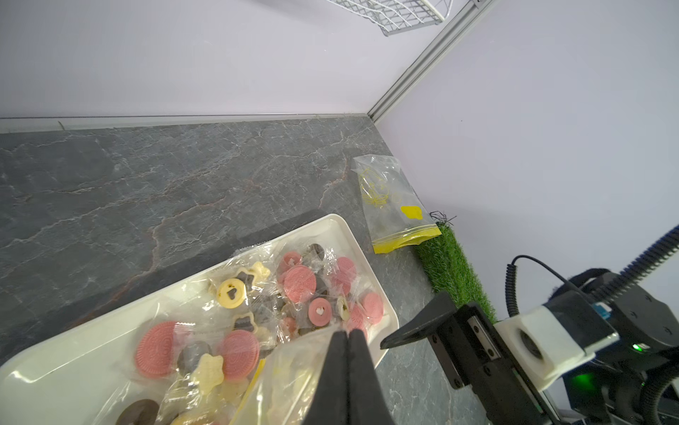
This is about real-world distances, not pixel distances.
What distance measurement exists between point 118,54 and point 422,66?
637mm

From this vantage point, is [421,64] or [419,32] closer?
[419,32]

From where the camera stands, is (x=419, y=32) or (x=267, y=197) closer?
(x=267, y=197)

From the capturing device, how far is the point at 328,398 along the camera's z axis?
6.1cm

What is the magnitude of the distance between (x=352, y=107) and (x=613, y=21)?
54.0 cm

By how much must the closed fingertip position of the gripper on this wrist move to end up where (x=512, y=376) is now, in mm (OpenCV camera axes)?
(129, 67, 84)

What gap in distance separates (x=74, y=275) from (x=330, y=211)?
33.4 cm

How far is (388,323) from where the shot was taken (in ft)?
1.361

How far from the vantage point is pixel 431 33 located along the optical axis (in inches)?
22.94

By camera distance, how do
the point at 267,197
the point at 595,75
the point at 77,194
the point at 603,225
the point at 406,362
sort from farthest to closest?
the point at 603,225 > the point at 595,75 > the point at 406,362 > the point at 267,197 > the point at 77,194

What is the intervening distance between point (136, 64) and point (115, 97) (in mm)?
50

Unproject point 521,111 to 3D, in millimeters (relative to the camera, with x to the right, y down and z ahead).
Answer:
(430, -221, 573)

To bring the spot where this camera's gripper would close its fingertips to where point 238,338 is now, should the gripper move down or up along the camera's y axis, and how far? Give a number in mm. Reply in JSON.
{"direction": "down", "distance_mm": 78}

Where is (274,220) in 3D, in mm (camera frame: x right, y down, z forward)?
(-107, 15, 376)

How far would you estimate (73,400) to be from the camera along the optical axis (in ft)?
0.614

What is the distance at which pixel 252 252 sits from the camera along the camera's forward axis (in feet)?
1.009

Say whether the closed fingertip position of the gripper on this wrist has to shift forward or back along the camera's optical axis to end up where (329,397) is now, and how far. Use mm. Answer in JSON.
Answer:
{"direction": "back", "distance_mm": 34}

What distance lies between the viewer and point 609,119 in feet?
1.619

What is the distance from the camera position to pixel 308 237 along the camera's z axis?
0.393m

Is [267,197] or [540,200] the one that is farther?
[540,200]

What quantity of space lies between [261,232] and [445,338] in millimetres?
265

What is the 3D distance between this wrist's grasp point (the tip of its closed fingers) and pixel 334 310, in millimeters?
233

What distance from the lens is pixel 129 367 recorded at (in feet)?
0.695

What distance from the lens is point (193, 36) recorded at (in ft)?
0.937

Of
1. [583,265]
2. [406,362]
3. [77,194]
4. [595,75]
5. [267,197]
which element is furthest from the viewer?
[583,265]

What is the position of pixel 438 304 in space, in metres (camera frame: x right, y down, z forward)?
(0.089, 0.082, 0.221)

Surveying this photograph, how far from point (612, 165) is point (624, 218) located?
0.377 ft
